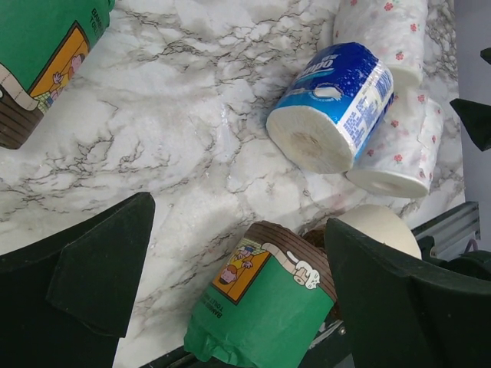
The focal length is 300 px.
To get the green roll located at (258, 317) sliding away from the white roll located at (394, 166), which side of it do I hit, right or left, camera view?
right

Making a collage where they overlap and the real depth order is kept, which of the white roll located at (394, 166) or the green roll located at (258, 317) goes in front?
the green roll

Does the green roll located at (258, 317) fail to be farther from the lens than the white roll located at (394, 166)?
yes

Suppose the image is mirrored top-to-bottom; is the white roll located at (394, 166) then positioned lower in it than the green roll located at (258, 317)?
yes

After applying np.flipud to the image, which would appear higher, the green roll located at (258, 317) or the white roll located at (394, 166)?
the green roll

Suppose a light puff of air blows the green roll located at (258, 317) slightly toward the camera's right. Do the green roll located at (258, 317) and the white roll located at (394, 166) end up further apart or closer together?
closer together

